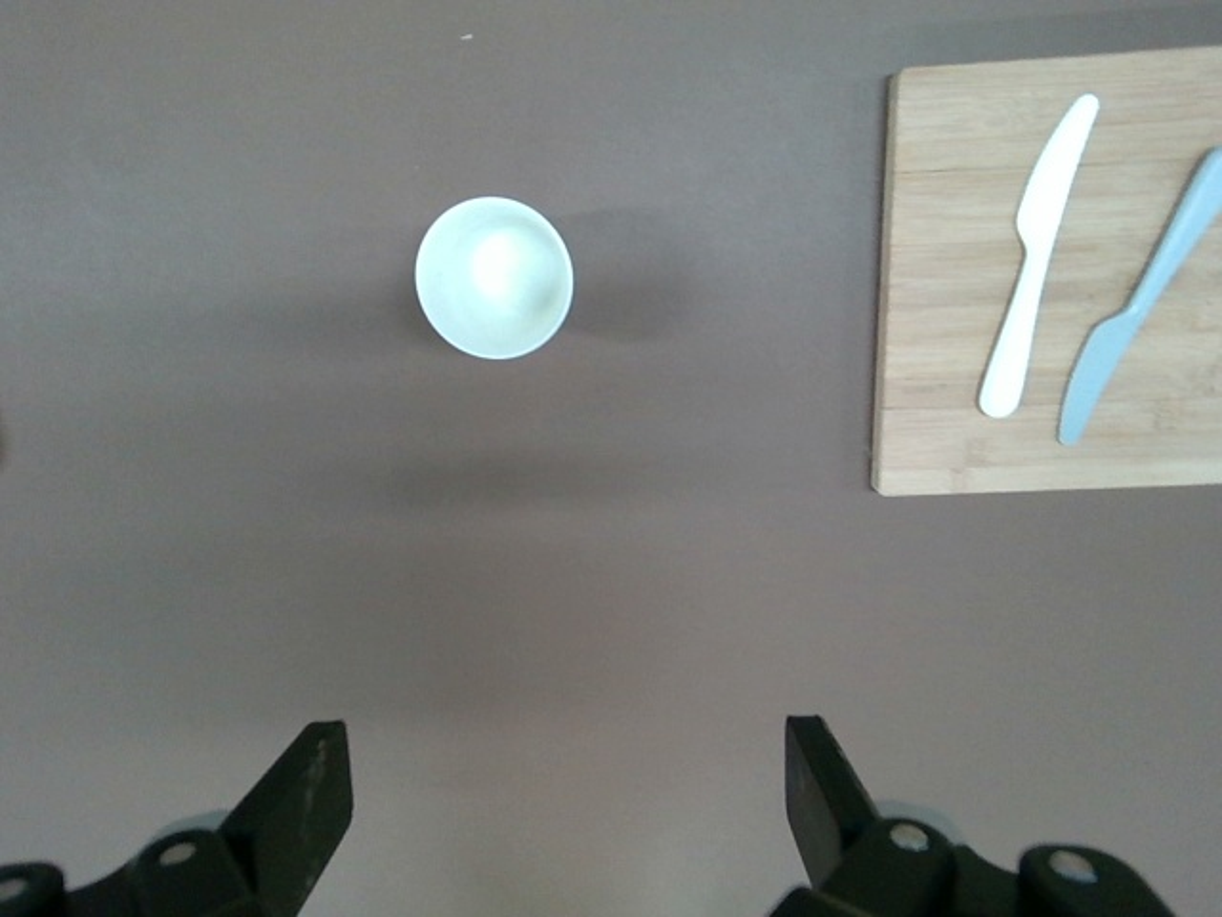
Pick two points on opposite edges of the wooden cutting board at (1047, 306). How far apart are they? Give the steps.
Actual size ~ 23.6 cm
Edges: (1047, 60), (1047, 488)
Size in the image = 488 - 60 = 428 px
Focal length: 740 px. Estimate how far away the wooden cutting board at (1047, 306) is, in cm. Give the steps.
Distance from the camera = focal length * actual size / size in the image = 740 * 23.6 / 428 = 40.8 cm
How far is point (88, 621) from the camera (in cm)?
50.3
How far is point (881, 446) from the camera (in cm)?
44.2
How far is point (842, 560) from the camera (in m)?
0.474
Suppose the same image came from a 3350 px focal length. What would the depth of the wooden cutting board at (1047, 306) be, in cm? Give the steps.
Distance from the camera = focal length * actual size / size in the image = 3350 * 23.6 / 428 = 184.7 cm
